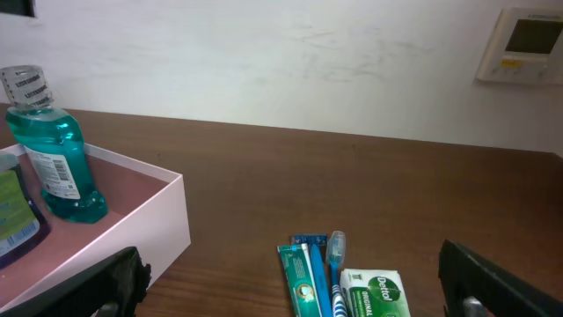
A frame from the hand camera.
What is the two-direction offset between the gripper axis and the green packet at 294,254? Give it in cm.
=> Right 1.5 centimetres, down 15.0 centimetres
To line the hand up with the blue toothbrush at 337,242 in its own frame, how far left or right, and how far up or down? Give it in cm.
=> Right 6.2 centimetres, down 13.9 centimetres
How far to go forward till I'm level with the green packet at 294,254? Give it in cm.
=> 16.3 centimetres
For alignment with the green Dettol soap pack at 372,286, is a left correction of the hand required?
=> No
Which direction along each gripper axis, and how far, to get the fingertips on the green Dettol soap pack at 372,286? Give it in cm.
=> Right 8.2 centimetres, down 13.7 centimetres, forward 11.0 centimetres
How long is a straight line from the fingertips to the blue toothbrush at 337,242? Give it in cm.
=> 22.8 centimetres
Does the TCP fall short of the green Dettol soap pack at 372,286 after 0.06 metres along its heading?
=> Yes
